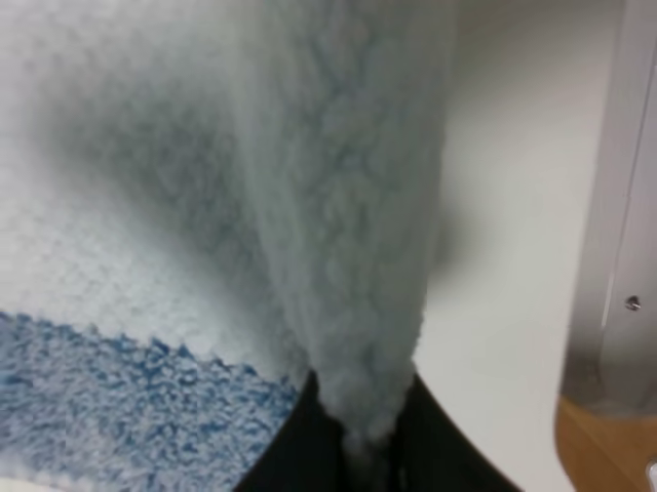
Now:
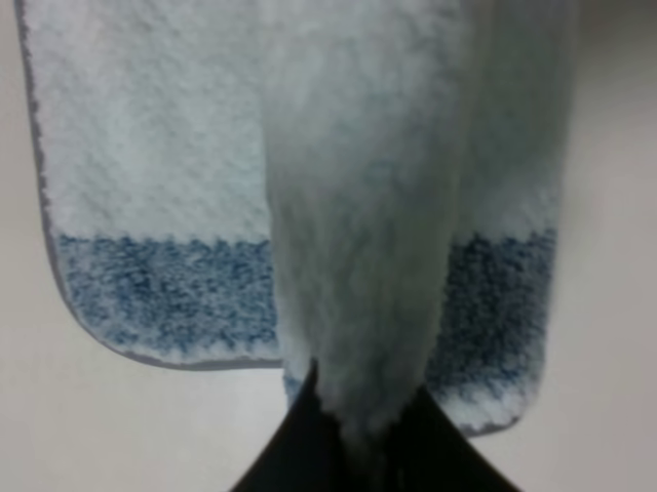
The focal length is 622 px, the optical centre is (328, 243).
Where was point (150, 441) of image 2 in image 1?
out of view
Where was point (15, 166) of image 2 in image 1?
out of view
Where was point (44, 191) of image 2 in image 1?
out of view
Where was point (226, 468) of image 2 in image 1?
out of view
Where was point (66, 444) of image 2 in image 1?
out of view
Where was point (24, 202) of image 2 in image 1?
out of view
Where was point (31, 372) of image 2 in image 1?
out of view
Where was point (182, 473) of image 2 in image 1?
out of view
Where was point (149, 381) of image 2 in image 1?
out of view
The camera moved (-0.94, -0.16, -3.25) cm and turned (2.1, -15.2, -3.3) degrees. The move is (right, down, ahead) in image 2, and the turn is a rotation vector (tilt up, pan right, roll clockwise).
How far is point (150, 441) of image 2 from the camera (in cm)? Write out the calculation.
Match in image 1: out of view, so can't triangulate
Depth ~ 25.5 cm
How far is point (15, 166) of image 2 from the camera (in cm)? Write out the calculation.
Match in image 1: out of view, so can't triangulate
Depth ~ 22.9 cm
